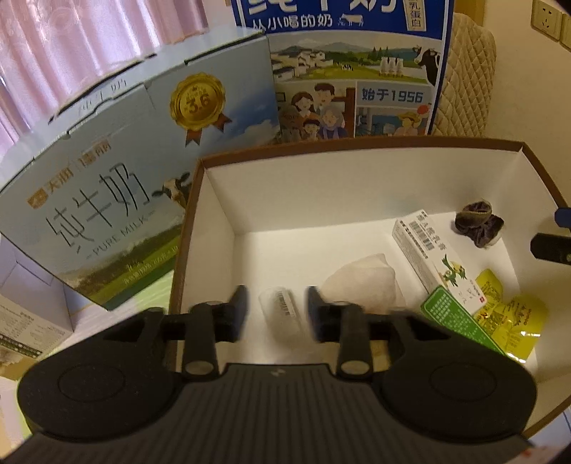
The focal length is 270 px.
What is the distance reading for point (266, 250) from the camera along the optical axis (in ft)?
0.950

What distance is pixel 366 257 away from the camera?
26.8cm

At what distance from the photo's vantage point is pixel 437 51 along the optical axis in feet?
0.656

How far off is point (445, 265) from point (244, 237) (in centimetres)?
21.6

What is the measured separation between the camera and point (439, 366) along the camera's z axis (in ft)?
0.178

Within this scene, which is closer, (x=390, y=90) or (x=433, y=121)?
(x=390, y=90)

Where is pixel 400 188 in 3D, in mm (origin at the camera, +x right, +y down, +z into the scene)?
(122, -40, 247)

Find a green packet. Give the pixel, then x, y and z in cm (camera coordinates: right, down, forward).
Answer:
(453, 318), at (13.5, 7.0, 16.7)

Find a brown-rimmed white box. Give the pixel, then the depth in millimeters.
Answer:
(356,186), 245 millimeters

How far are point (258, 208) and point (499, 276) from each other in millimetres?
288

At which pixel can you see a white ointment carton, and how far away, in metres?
[428,257], 0.228 metres

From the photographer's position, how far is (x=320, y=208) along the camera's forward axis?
0.892ft

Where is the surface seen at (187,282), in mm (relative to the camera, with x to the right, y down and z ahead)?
(-60, 35, 165)

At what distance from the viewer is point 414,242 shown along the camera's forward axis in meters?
0.240

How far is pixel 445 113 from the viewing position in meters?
0.412

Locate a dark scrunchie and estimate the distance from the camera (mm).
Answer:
(479,223), 230 mm

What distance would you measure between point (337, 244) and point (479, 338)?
0.175m

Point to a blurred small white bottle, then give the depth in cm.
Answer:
[280, 314], 24.8 cm

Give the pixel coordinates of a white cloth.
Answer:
(360,286)

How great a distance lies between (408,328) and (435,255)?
184 millimetres

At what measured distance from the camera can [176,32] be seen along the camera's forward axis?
753 millimetres

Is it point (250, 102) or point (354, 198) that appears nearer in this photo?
point (250, 102)
